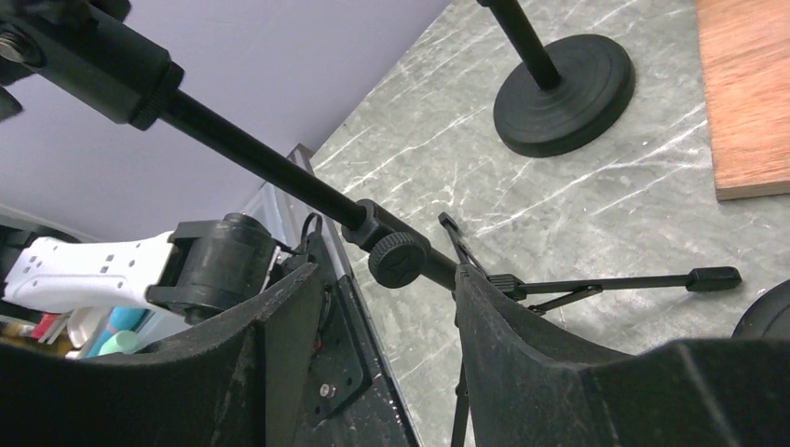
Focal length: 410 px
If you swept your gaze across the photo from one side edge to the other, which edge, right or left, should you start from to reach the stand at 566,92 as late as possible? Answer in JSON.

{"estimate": "left"}

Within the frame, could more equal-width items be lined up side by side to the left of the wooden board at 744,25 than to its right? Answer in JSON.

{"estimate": "yes"}

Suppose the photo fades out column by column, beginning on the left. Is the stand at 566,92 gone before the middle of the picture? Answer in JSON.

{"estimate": "no"}

